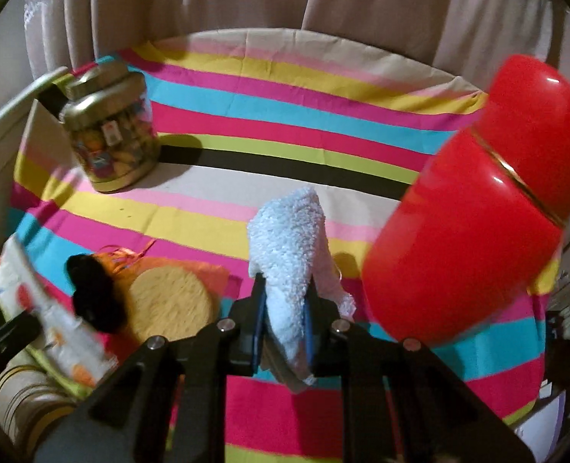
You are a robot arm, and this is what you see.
what is distance between the round yellow sponge at x=171, y=301 and the tablecloth at x=282, y=106
Measure in metres. No need to be exact.
0.40 meters
what is distance between the red canister at x=473, y=217 and the surface at x=415, y=199
Measure in metres. No need to be exact.
0.05 meters
what is distance between the orange cloth at x=213, y=278 and the white fluffy towel at x=289, y=247
Measure in metres. No need to be exact.
0.13 meters
what is distance between the surface at x=468, y=324 and the surface at x=467, y=202
Measure in metres. No need to be exact.
0.08 meters
what is distance between the surface at x=382, y=405 and the surface at x=338, y=162
Measure in metres. No need to be exact.
0.33 meters
what is distance between the surface at x=229, y=348 and the surface at x=367, y=157
Measure in metres. No need to be exact.
0.35 meters
Depth of the tablecloth at x=282, y=106 from the viewer? Measure in metres. No need to be exact.
0.42 meters
